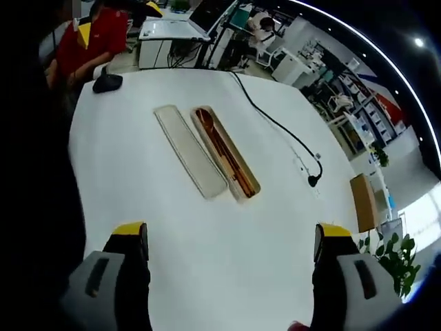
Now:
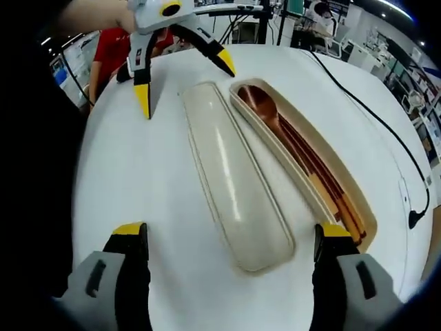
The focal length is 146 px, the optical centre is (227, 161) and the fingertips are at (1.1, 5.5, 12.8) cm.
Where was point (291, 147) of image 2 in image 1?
[215, 143]
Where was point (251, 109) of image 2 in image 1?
[201, 124]
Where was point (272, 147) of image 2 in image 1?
[206, 142]
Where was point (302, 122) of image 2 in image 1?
[223, 130]
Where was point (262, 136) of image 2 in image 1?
[203, 137]
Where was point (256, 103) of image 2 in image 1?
[204, 120]
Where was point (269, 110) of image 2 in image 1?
[209, 124]
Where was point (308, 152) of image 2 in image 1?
[222, 145]
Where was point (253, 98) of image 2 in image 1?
[203, 117]
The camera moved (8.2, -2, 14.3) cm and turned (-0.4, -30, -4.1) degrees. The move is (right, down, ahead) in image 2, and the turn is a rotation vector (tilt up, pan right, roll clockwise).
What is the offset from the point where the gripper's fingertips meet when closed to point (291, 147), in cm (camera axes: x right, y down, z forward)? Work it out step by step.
In image 1: (215, 143)
Lens distortion: too large to triangulate
Depth ≈ 13.7 cm
Right of the camera ≈ 6.4 cm
Down from the camera ≈ -1.4 cm
From the fingertips = (right, down, depth) - fingertips = (6.4, -1.4, 13.7) - (1.1, 5.5, 12.8) = (5.3, -6.9, 0.9) cm
Between the fingers? no
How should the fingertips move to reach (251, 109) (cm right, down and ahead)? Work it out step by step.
In image 1: (201, 124)
Lens distortion: too large to triangulate
Depth ≈ 14.5 cm
Right of the camera ≈ 2.4 cm
Down from the camera ≈ -5.4 cm
From the fingertips = (right, down, depth) - fingertips = (2.4, -5.4, 14.5) - (1.1, 5.5, 12.8) = (1.3, -10.9, 1.7) cm
Between the fingers? no
